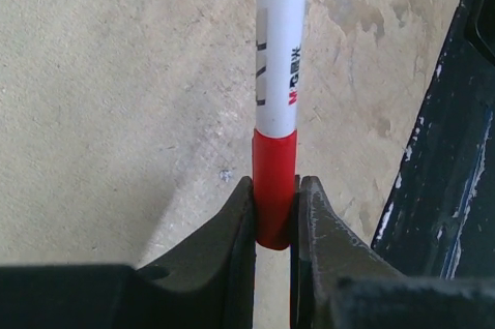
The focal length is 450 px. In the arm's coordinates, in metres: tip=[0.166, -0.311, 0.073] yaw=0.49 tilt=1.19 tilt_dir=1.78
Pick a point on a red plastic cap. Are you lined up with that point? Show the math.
Red plastic cap: at (272, 148)
Going straight down, the gripper lands at: (210, 193)
Offset right in the image: about -0.026 m (measured in the arm's xy plane; from this camera angle, the point appears right of the landing spot)
Offset up in the image: about 0.004 m
Image right, in the arm's axes = (cos(yaw), sin(yaw)) = (cos(0.49), sin(0.49)) = (0.882, 0.471)
Image up, in the arm's axes = (-sin(yaw), cos(yaw)) = (-0.471, 0.882)
Move = offset right * image right + offset up * image up = -0.026 * (0.882, 0.471) + 0.004 * (-0.471, 0.882) = (-0.025, -0.009) m
Goal = tip + move = (0.166, -0.311) + (-0.025, -0.009) = (0.141, -0.320) m
Length of the move = sqrt((-0.025)^2 + (-0.009)^2) = 0.027 m
Lined up (within 0.02 m)? 0.027 >= 0.02, so no
